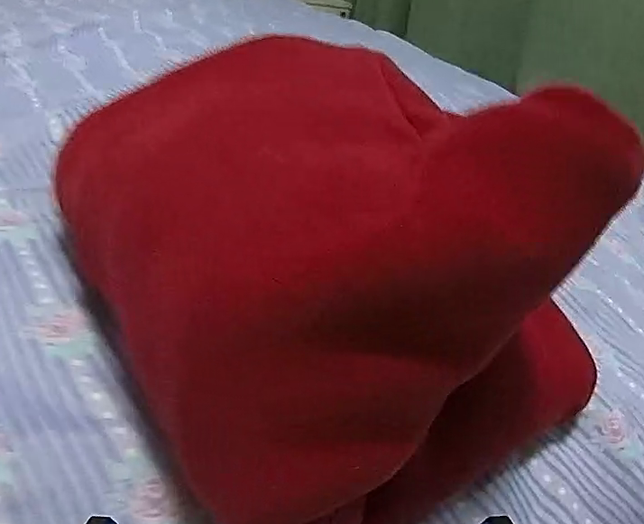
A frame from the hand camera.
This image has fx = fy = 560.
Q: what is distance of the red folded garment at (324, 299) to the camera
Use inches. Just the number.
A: 4.7
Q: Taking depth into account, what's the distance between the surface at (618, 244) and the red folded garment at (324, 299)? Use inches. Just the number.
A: 15.1
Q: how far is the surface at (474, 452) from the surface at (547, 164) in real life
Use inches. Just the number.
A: 3.9
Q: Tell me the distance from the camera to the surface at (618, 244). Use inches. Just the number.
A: 16.3
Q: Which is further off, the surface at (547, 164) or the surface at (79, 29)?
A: surface at (79, 29)
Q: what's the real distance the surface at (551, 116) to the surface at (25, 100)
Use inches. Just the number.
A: 15.0
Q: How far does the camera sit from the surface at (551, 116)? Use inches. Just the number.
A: 4.4
